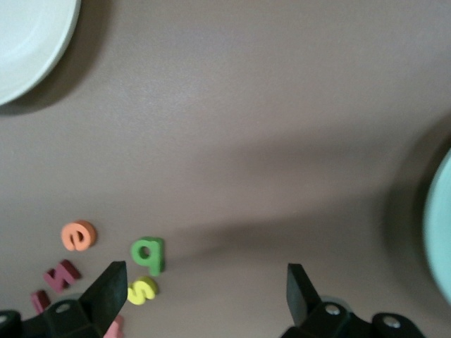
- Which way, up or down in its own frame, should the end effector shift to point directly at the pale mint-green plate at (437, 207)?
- up
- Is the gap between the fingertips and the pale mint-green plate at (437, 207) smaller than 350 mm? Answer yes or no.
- yes
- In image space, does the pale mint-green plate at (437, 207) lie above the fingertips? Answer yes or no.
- yes
